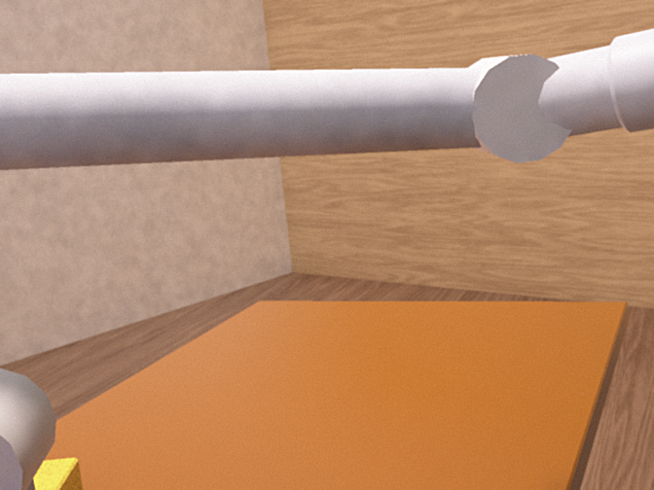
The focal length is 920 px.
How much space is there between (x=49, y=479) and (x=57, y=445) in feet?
0.58

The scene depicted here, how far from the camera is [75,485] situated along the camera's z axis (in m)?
0.75

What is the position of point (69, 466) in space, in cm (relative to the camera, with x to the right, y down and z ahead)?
(-20.8, 17.9, 74.9)

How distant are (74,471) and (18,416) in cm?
30.4

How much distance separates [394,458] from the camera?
2.582ft

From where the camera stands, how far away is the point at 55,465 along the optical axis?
75.4 centimetres

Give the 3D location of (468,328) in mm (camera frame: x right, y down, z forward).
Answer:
(176, 103, 1143)

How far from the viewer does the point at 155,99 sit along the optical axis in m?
0.49

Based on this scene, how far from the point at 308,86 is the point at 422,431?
420 millimetres

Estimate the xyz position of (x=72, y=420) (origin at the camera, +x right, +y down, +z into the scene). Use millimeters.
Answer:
(-264, 182, 963)

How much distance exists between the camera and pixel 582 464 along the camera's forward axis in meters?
0.77

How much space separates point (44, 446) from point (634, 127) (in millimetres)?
379

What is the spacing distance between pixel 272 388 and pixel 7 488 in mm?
561

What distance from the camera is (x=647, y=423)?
2.59 metres

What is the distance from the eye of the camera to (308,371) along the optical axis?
1039mm

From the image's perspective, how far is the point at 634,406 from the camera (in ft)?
8.90

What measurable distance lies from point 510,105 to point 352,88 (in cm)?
10.0

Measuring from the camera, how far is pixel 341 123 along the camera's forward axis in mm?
528
